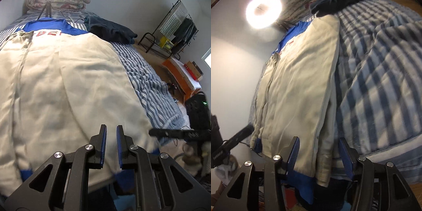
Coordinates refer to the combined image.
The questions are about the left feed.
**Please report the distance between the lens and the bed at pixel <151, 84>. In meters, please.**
0.344 meters

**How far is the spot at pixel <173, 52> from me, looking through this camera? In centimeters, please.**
179.2 centimeters

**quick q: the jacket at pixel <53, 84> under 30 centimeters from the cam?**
yes

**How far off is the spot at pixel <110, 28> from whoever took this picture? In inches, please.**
15.9 inches

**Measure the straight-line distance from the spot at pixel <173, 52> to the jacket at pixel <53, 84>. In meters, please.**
2.741 meters

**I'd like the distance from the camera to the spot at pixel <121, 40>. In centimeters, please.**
44.5 centimeters

